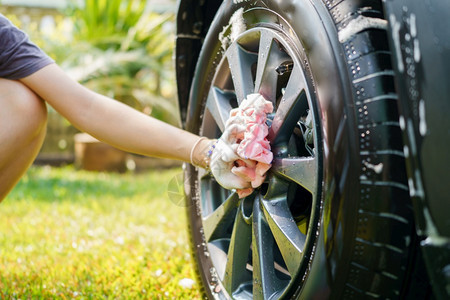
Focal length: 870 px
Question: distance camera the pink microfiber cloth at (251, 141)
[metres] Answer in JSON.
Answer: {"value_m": 1.32}

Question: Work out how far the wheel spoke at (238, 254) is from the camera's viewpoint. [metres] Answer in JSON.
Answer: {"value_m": 1.44}

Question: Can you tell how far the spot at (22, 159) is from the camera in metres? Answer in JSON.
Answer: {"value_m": 1.72}

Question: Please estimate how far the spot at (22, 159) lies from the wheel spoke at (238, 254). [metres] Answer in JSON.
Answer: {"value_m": 0.53}

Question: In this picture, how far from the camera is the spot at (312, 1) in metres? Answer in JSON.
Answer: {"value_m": 1.23}

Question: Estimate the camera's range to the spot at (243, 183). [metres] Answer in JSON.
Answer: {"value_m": 1.36}

